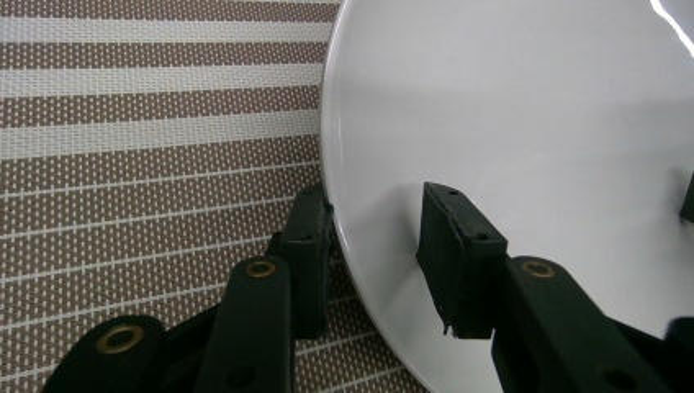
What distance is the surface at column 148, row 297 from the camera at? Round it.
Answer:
11 cm.
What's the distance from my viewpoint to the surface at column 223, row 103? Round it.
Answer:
13 cm.
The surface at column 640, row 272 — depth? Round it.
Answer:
15 cm.
